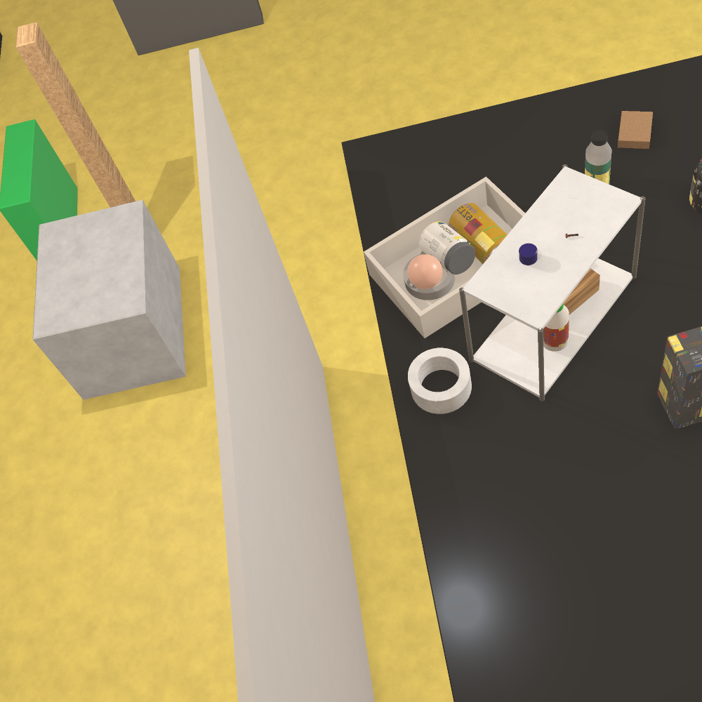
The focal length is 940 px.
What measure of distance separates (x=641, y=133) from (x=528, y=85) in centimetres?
153.2

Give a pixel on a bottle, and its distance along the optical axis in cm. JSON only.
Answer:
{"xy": [599, 157], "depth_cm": 184.8}

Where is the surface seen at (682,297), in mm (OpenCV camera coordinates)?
(622, -101, 1763)

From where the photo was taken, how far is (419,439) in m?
1.702

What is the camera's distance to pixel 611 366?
171.1 cm

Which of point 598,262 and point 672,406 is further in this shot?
point 598,262

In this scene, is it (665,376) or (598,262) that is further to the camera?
(598,262)

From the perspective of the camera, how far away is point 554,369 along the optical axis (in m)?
1.720

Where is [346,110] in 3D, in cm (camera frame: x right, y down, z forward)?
(-1.7, -89.8, 351.4)

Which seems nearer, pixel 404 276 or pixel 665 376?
pixel 665 376

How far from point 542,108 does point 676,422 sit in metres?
0.832

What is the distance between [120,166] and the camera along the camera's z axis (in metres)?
3.574

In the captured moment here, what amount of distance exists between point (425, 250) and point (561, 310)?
12.42 inches

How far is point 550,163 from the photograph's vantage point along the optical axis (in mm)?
2000

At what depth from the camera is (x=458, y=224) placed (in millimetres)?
1871

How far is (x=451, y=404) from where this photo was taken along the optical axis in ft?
5.575

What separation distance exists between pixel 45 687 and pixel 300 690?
52.39 inches

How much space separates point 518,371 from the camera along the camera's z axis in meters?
1.732
